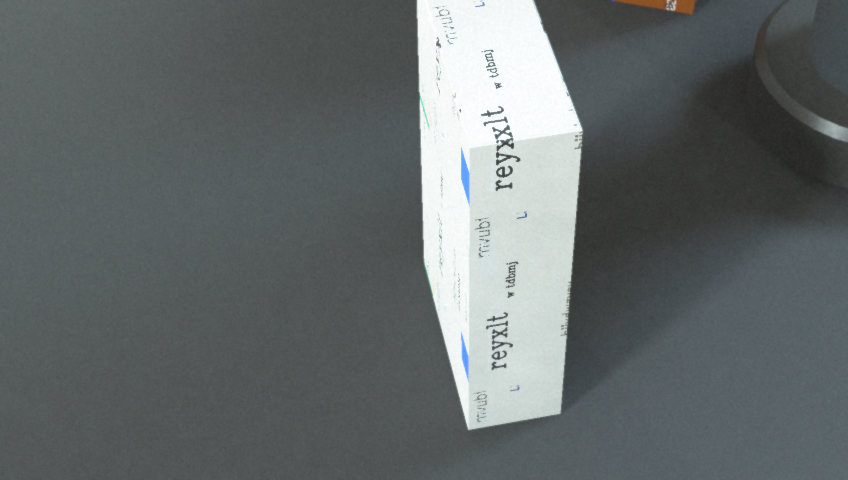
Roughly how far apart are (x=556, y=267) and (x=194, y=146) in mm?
235

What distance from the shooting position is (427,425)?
0.643 meters

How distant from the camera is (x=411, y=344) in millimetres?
670

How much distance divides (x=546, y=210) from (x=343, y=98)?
236 mm

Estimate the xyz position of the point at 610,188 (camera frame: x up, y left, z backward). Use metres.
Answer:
(0.023, -0.083, -0.725)

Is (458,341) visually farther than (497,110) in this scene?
Yes

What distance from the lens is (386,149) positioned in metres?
0.744

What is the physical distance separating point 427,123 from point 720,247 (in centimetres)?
16.1

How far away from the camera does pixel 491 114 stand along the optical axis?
0.530 m

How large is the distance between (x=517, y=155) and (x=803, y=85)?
23.6 cm

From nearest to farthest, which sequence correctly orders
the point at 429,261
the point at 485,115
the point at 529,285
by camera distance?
the point at 485,115 < the point at 529,285 < the point at 429,261

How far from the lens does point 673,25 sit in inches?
31.35

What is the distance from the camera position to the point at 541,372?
621mm

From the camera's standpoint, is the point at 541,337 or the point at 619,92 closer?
the point at 541,337

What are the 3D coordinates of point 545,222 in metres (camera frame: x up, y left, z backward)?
(0.006, -0.041, -0.556)

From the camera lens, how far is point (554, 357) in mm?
616

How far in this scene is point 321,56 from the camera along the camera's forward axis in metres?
0.786

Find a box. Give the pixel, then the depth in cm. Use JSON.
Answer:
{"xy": [498, 202], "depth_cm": 54.4}
